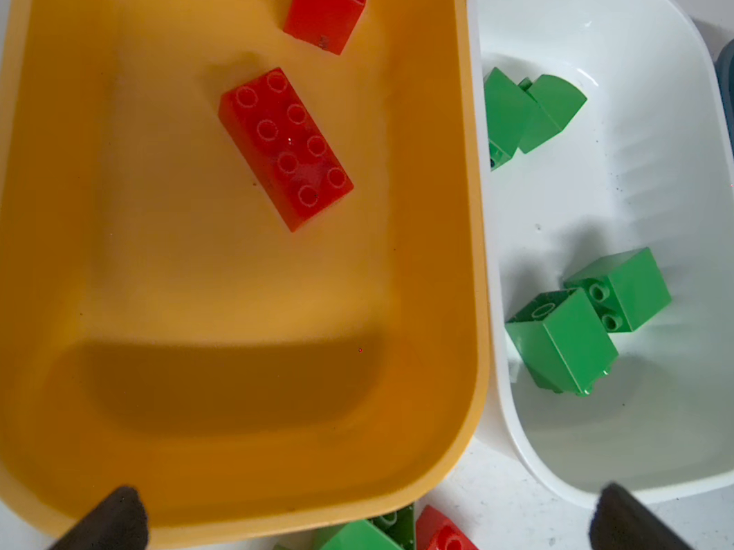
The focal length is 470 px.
### Horizontal position check: is the yellow tub at (232, 364) right or left of the white tub at (633, 179) in the image?
a) left
b) right
a) left

### Gripper needs clearance from the green brick at (569, 352). Right or left?
a) right
b) left
b) left

### Suppose the yellow tub at (232, 364) doesn't move. Would the white tub at (633, 179) have to travel farther from the camera or closer to the camera to reach it?
a) farther
b) closer
b) closer

### Does the gripper undershoot the green brick at (569, 352) with its fingertips when it advances 20 centimetres in its pointing direction?
a) Yes
b) No
b) No

